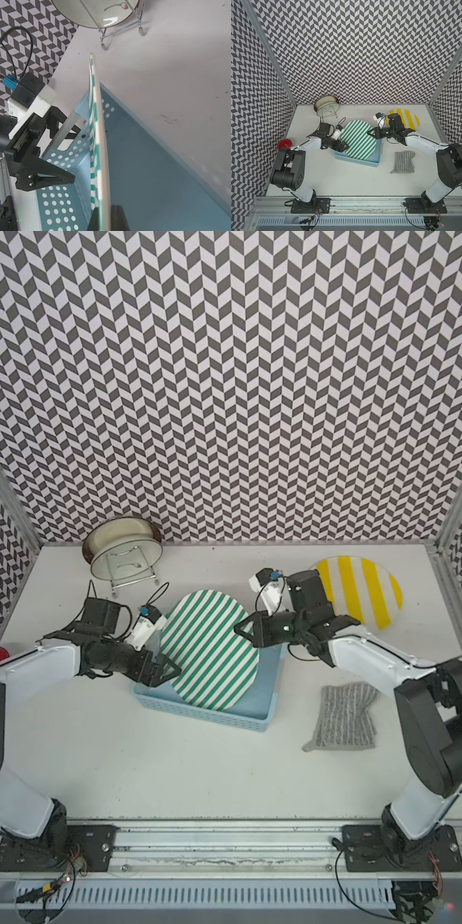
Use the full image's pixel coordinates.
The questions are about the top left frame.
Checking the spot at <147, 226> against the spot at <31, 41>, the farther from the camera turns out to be the spot at <31, 41>.
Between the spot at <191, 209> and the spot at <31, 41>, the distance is 18.1 inches.
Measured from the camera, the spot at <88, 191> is 10.8 inches away.
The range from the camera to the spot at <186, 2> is 12.2 inches.
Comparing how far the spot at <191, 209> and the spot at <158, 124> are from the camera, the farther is the spot at <158, 124>.
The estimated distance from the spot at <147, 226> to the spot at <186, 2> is 14.1 inches.
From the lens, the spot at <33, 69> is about 22.6 inches away.
